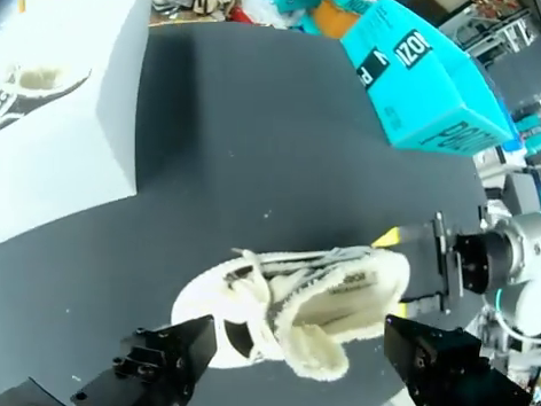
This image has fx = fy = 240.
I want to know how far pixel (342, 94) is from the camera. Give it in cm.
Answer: 38.2cm
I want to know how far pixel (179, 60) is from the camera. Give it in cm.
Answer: 29.6cm
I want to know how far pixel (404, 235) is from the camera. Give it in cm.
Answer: 25.6cm
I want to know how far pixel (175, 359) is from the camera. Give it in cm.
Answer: 6.8cm
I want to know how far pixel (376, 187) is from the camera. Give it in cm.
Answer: 34.4cm
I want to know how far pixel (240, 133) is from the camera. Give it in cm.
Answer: 29.1cm
